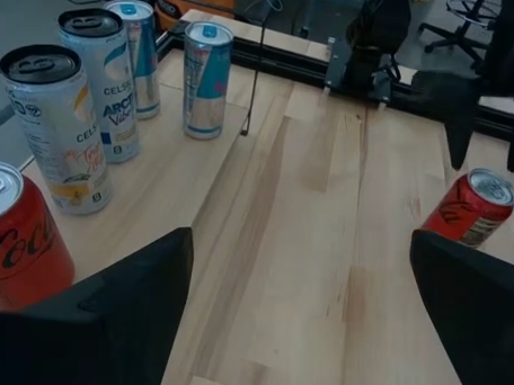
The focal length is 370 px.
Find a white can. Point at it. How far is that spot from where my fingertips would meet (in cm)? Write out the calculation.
Where the fingertips would meet: pixel (312, 249), depth ≈ 11.0 cm
White can: pixel (46, 82), depth ≈ 26.1 cm
Ahead = object depth - fingertip depth = 26.1 - 11.0 = 15.1 cm
Right of the fingertips ≈ -17.7 cm
Down from the fingertips ≈ -9.3 cm
Total distance = sqrt(ahead^2 + right^2 + down^2) = sqrt(15.1^2 + (-17.7)^2 + (-9.3)^2) = 25.1 cm
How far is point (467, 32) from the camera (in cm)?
308.9
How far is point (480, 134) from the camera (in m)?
0.693
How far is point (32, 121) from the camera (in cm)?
27.7
